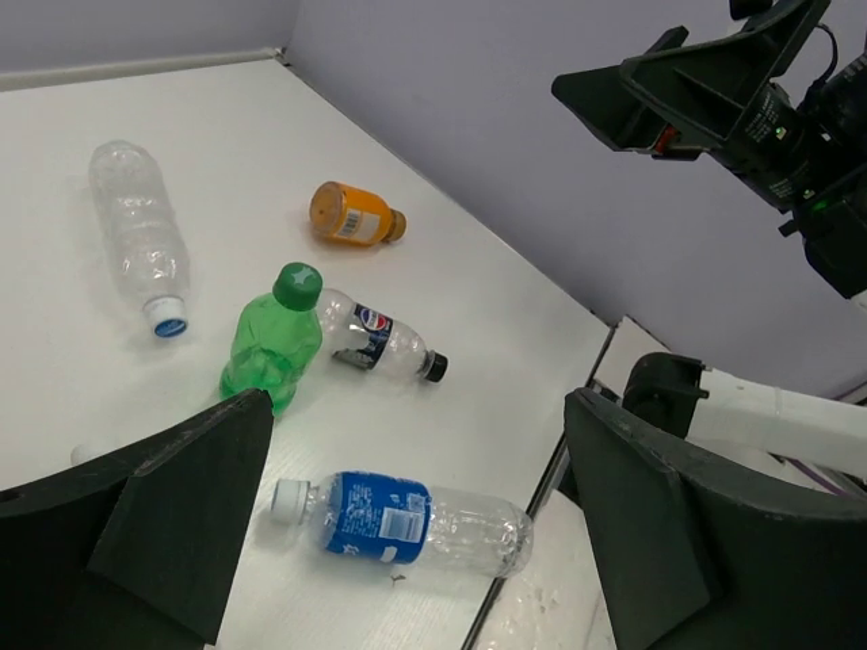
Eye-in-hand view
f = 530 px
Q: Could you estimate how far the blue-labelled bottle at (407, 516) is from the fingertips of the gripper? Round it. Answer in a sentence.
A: The gap between the jaw tips and the blue-labelled bottle at (407, 516) is about 11 inches.
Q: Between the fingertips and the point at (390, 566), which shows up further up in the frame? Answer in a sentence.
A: The fingertips are further up in the frame.
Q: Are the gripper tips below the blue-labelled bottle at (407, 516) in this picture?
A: No.
